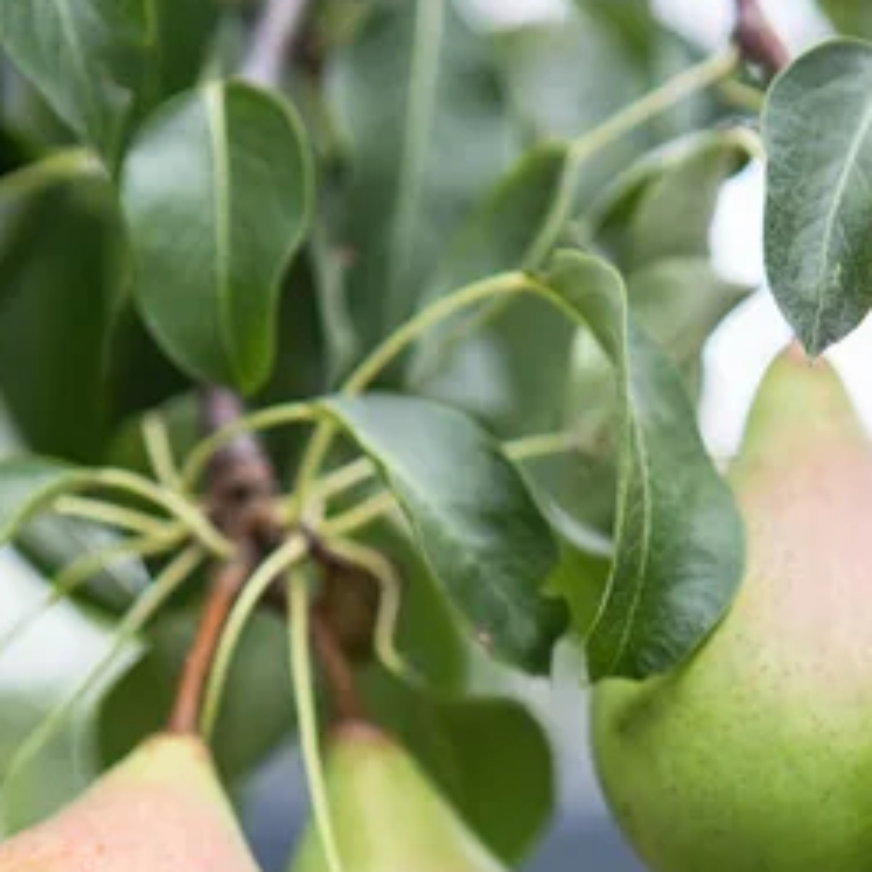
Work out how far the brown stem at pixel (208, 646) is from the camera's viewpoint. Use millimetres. It's roughly 645 mm from the lens.
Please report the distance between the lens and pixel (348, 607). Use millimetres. It's 703 mm away.
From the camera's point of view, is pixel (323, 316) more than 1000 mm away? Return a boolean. false
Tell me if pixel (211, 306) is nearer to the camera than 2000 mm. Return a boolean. true
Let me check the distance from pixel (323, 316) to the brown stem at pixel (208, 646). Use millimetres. My estimate is 122 mm.
